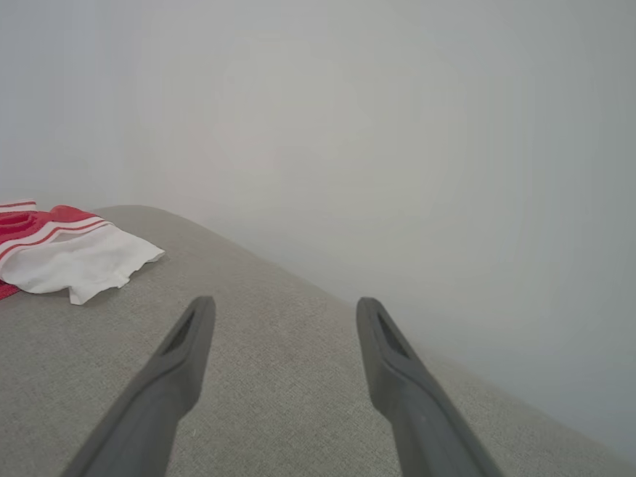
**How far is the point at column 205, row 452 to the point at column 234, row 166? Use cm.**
48.3

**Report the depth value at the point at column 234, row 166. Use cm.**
60.9

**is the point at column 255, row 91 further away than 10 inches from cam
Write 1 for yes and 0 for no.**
1

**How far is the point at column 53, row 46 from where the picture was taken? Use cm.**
68.1

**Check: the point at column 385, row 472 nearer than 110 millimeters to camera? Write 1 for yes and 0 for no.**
0

